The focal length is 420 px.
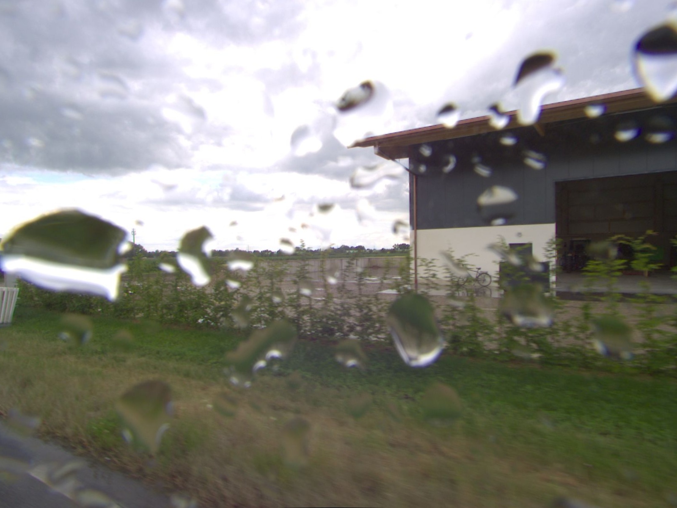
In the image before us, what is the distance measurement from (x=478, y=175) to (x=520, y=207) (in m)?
2.69

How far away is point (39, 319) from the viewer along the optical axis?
1246cm

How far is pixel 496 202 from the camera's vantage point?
2191 centimetres

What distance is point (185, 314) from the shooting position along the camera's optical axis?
407 inches

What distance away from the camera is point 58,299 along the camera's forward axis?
13.6m

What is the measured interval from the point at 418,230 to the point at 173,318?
1652cm

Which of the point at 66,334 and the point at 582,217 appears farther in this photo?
the point at 582,217

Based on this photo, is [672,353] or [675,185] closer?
[672,353]

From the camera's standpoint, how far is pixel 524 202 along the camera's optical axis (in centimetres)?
2125

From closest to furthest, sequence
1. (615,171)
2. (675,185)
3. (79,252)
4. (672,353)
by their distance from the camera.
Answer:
(672,353)
(79,252)
(615,171)
(675,185)

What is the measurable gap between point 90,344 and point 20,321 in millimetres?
6314

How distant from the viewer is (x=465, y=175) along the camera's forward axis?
74.6ft

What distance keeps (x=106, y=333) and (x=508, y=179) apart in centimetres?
1932

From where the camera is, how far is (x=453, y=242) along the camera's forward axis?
2309 cm

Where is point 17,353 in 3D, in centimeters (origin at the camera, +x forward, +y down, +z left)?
(696, 163, 548)

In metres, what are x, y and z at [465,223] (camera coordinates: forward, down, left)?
(22.75, -1.56, -6.88)

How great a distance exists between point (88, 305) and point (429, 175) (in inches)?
706

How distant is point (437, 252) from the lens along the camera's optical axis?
77.3ft

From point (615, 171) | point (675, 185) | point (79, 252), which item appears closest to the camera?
point (79, 252)

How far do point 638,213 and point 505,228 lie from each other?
23182mm

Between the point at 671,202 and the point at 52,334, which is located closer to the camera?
the point at 52,334

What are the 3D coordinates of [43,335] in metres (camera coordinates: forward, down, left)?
(9.54, 1.83, 6.88)

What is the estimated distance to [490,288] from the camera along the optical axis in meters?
22.1
